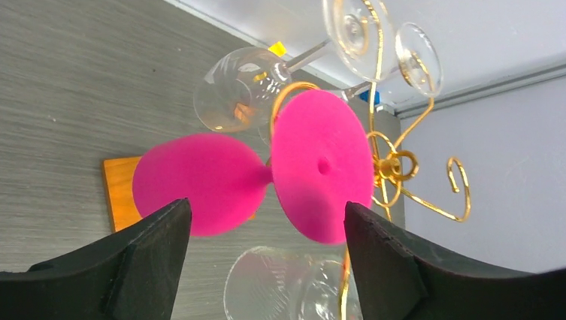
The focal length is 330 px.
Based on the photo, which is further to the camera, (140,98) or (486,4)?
(486,4)

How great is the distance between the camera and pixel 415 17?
579 millimetres

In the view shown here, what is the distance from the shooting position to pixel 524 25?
60.1 centimetres

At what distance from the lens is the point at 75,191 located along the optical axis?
376 mm

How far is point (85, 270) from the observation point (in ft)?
0.220

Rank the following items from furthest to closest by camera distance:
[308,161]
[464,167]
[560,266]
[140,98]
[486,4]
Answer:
[464,167]
[560,266]
[486,4]
[140,98]
[308,161]

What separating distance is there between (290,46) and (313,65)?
0.088 meters

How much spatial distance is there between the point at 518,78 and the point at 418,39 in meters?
0.638

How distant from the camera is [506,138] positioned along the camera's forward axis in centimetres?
78.0

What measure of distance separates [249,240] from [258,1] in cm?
39.9

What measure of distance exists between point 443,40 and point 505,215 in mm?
427

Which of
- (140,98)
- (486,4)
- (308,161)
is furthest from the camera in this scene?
(486,4)

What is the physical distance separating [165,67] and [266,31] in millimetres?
227

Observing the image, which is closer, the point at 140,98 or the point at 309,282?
the point at 309,282

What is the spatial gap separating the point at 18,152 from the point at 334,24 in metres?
0.365

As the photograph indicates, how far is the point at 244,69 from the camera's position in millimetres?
262

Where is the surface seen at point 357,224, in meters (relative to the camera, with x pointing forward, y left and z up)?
(0.129, -0.029, -0.026)

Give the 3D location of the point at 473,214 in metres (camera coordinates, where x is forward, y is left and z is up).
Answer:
(0.803, -0.464, -0.134)

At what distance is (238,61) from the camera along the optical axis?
26.4 centimetres

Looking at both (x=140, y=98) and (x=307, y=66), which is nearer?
(x=140, y=98)

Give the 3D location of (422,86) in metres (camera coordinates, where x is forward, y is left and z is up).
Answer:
(0.285, -0.120, 0.064)

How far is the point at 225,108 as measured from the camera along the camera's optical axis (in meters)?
0.281

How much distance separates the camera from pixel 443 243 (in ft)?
2.751
